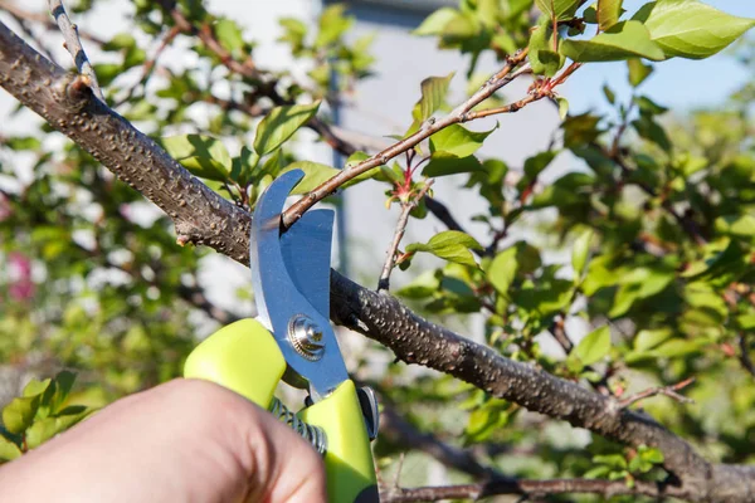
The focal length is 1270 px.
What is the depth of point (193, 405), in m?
0.397
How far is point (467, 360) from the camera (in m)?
0.555
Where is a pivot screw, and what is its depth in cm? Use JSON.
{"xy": [306, 337], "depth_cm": 47.8}
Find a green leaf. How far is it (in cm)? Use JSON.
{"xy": [614, 45], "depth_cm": 44.4}
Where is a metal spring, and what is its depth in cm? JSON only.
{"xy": [300, 426], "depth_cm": 44.9}
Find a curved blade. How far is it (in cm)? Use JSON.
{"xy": [285, 288], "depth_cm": 48.2}
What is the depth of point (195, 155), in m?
0.565
